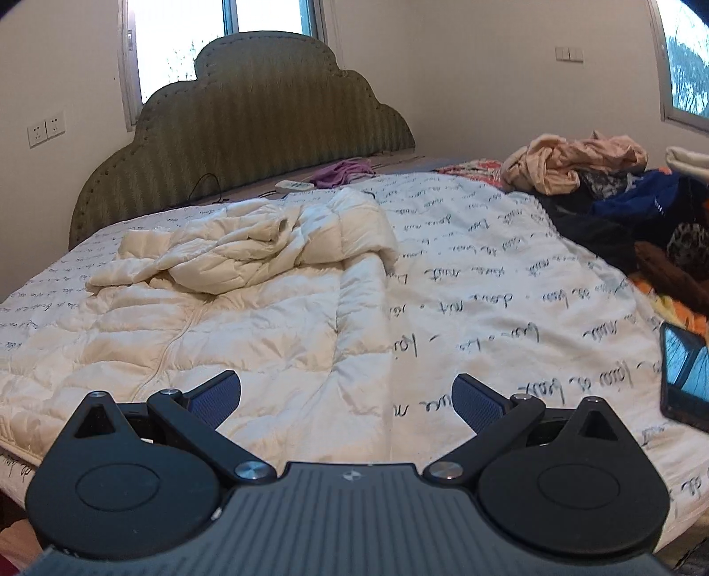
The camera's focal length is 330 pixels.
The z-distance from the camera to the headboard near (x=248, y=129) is 1.345 m.
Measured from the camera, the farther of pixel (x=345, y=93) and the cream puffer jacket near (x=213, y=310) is pixel (x=345, y=93).
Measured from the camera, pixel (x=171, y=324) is 0.333 m away.
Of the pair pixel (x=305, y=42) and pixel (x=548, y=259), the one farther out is pixel (x=305, y=42).
